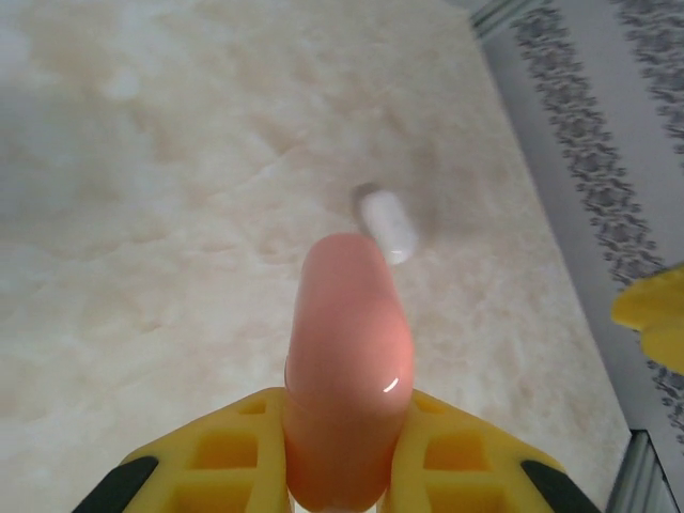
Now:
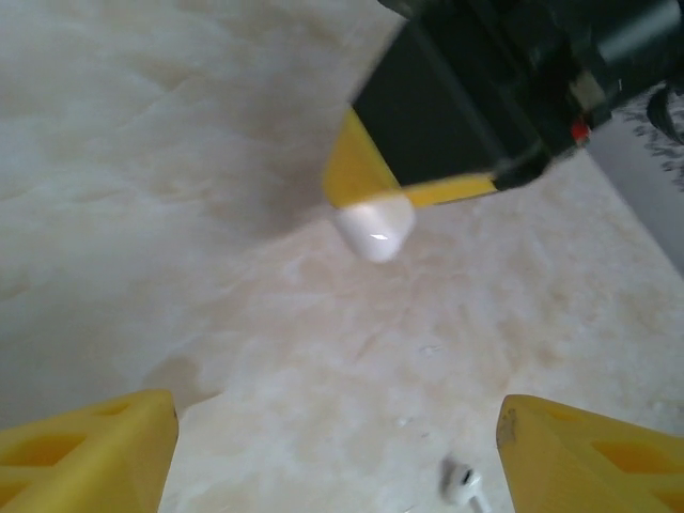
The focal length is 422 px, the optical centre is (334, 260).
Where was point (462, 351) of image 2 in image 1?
hidden
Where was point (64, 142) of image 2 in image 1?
[200, 192]
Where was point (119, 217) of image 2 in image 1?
[233, 269]
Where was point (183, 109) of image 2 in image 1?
[287, 175]
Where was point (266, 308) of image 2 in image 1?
hidden
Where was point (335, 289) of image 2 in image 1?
hidden
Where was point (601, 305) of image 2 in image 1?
[553, 402]
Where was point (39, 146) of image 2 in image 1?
[182, 193]
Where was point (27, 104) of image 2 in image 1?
[177, 152]
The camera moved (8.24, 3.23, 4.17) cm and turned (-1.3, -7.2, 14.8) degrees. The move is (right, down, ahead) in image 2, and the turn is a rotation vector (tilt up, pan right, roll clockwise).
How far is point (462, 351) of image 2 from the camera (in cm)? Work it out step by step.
Match in image 1: hidden, so can't triangulate
Depth by eye ≈ 28.5 cm
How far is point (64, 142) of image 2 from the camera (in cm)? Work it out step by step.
Match in image 1: (200, 192)
Lens distortion: small
Without the rotation = (200, 192) rotated by (1.3, 7.2, -14.8) degrees = (242, 213)
Shift in x = 242 - 64 = 178 px
Pixels from centre = 242 - 334 = -92 px
Depth = (focal length × move right - pixels from centre × move ahead) / shift = (422 × 8.24 - (-92) × 4.17) / 178 = (3477.28 - (-383.64)) / 178 = 3860.92 / 178 = 21.7 cm
